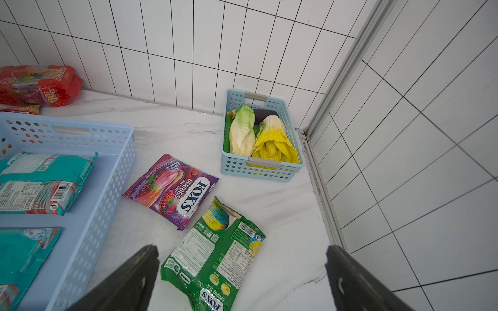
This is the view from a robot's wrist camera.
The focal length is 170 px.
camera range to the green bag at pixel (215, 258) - 31.7 centimeters
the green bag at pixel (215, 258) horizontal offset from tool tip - Left by 4.9 centimeters
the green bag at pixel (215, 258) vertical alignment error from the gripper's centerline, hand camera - Down by 21.0 centimeters
